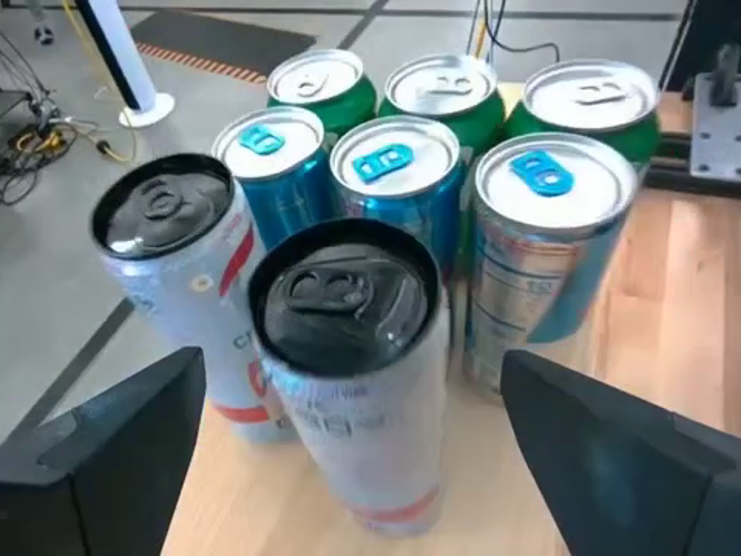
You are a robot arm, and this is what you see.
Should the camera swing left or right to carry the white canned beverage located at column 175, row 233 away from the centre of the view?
right
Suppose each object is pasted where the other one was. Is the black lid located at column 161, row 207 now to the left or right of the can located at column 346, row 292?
right
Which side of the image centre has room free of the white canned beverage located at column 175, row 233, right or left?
right
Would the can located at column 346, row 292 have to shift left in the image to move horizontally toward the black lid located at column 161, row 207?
yes
